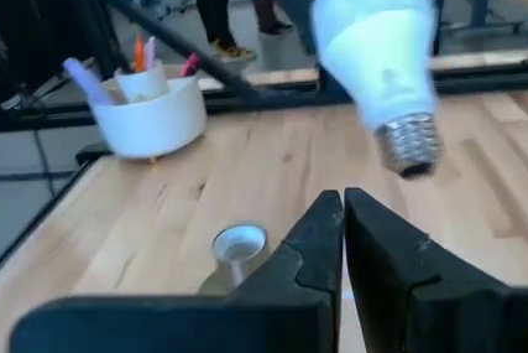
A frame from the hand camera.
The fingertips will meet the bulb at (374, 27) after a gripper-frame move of 1.6 centimetres to the right, 4.4 centimetres up and 6.9 centimetres forward.
